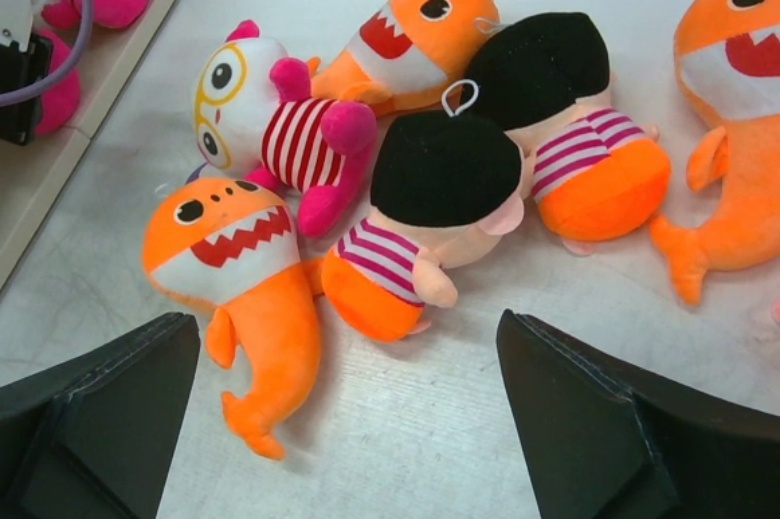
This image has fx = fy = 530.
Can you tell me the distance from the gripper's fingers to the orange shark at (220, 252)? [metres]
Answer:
0.25 m
